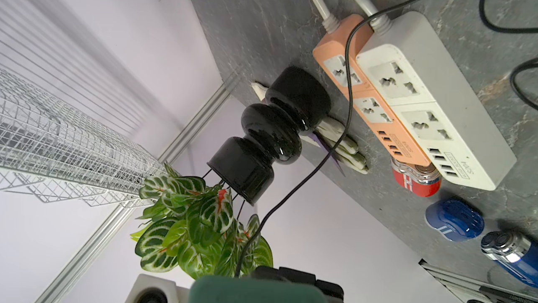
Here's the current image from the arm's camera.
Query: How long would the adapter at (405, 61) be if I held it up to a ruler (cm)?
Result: around 15 cm
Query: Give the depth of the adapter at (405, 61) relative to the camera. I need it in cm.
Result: I'd estimate 20 cm.
